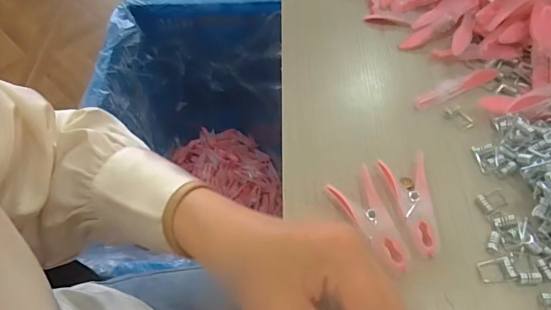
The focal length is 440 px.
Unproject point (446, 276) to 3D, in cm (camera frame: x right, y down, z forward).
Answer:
(11.5, 8.1, 29.2)

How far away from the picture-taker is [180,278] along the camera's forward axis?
0.511m

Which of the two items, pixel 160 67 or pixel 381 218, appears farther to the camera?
pixel 160 67

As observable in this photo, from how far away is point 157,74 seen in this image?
3.445 ft

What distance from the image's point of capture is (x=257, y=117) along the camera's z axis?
1109mm

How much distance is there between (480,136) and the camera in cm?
35.9

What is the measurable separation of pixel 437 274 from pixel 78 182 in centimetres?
25.9

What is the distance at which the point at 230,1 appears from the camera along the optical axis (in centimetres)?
100.9

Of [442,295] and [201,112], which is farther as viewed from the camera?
[201,112]

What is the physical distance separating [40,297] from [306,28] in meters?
0.380

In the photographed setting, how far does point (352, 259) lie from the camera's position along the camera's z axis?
21.2 centimetres

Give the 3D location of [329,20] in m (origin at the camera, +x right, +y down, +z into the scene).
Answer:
(0.061, -0.151, 0.491)

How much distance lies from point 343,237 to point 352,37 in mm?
304

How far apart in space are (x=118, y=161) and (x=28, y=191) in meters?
0.063

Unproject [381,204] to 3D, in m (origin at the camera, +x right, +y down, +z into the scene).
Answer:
(0.078, 0.036, 0.320)

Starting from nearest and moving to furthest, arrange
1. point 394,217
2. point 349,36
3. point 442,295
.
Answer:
point 442,295 < point 394,217 < point 349,36

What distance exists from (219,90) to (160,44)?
0.599 ft

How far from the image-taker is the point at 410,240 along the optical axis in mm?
303

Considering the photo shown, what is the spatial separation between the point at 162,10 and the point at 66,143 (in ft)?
2.539

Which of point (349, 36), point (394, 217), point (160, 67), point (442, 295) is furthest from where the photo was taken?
point (160, 67)

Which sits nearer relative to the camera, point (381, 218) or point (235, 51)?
point (381, 218)

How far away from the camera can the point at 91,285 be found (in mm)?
489

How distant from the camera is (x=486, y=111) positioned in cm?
36.9
